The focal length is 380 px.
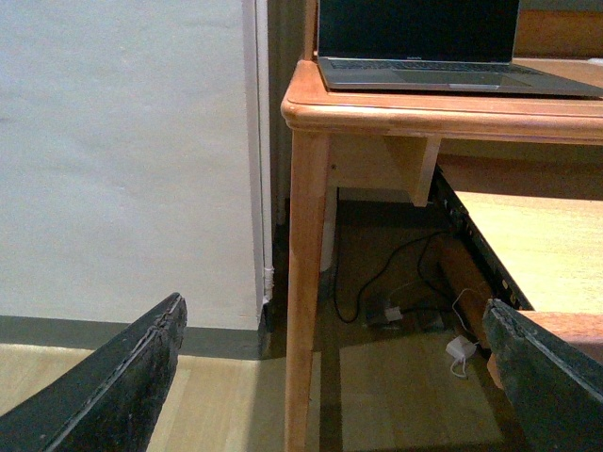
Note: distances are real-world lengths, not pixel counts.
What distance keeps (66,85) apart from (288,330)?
0.558m

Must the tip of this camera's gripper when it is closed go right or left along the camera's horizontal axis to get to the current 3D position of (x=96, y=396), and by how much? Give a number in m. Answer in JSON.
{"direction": "left", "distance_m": 0.044}

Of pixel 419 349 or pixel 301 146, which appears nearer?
pixel 301 146

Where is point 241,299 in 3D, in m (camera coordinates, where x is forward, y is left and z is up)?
(0.881, 0.139, -0.160)

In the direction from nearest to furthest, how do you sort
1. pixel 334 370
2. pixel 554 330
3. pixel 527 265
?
pixel 554 330 < pixel 527 265 < pixel 334 370

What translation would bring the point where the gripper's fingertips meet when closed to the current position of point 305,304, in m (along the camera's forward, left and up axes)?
(0.381, 0.003, -0.073)

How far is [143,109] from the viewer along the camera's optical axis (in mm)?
657

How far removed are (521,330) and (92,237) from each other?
86.7cm

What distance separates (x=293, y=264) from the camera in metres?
0.450

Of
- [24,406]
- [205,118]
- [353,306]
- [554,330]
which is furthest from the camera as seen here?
[353,306]

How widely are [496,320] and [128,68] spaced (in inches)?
27.16

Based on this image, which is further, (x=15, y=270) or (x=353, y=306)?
(x=353, y=306)

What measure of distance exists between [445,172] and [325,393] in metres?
0.677

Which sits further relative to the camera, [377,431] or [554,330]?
[377,431]

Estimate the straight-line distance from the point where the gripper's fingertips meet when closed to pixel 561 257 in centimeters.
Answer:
26.4

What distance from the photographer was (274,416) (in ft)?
2.779

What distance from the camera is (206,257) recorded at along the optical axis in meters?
0.822

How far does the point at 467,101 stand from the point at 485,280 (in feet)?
0.615

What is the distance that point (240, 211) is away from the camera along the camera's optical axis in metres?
0.762

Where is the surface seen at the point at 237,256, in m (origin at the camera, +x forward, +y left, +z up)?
(0.819, 0.137, -0.055)

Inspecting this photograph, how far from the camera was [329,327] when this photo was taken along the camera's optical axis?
1.079 m

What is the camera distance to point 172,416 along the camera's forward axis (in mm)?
841

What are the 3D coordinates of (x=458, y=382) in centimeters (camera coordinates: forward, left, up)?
(93.6, -39.4, -38.0)

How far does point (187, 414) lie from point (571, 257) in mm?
829

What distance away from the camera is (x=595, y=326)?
202 mm

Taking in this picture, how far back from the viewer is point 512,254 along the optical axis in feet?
0.929

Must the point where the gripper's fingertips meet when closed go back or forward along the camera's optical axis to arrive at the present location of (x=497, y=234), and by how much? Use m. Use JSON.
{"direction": "forward", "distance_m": 0.205}
